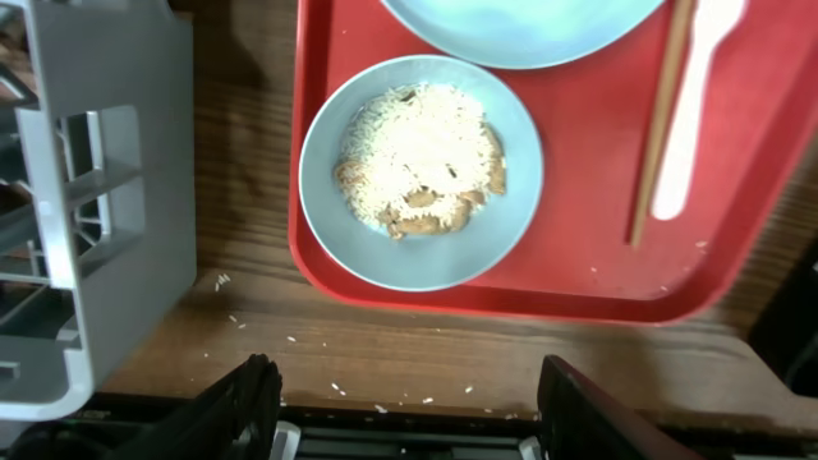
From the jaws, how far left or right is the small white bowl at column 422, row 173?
Right 0.8 centimeters
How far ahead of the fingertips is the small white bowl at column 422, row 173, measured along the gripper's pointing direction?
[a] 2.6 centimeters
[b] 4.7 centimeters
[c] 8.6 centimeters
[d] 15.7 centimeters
d
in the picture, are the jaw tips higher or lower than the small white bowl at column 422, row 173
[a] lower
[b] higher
a
